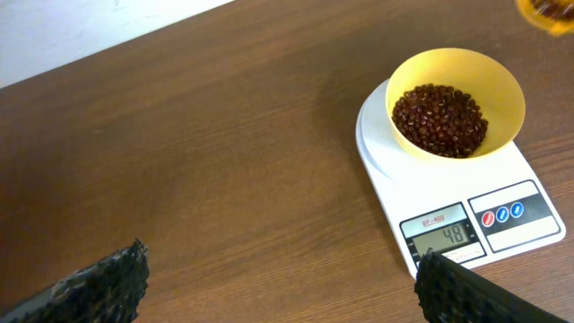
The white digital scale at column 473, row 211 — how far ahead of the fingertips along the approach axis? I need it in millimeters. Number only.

171

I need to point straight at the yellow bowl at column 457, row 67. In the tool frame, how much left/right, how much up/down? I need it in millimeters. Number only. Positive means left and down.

-176, -28

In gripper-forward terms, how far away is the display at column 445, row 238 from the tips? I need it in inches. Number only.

6.2

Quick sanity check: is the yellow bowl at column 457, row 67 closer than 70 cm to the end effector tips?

Yes.

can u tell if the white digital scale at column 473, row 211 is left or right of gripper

right

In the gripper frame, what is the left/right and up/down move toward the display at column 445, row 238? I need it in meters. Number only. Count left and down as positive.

-0.159, 0.124

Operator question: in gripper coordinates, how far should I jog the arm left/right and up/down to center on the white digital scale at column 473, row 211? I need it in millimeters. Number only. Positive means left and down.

-189, 101

